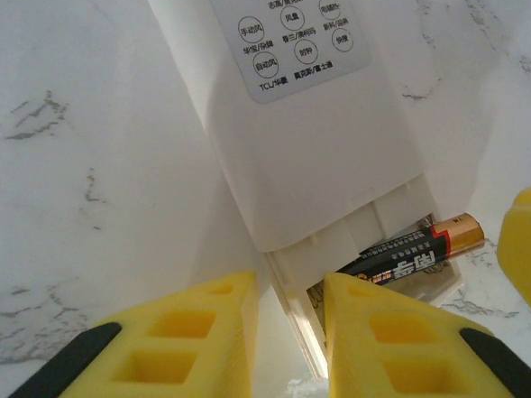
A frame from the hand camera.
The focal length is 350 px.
Does a tool sliding straight from the white remote control @ 306,145 to the batteries @ 406,257 move toward the image's left edge? no
If the white remote control @ 306,145 and the batteries @ 406,257 were both pushed rightward across the camera's view, which of the white remote control @ 306,145 or the batteries @ 406,257 would be in the lead? the batteries
